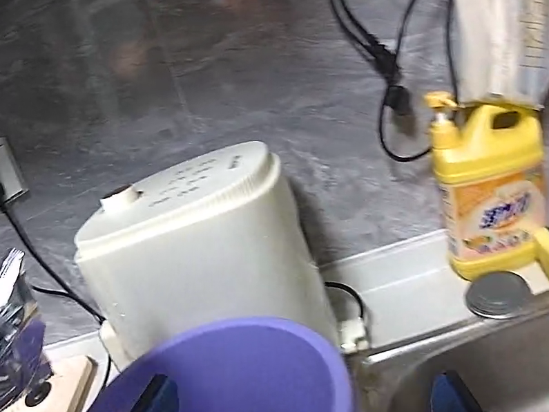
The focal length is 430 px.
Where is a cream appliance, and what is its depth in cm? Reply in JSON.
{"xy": [204, 240], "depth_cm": 31.1}
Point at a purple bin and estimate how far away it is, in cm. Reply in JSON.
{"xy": [266, 387], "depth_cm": 32.6}
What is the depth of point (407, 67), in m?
0.464
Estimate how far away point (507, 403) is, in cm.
48.7
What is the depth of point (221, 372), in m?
0.329
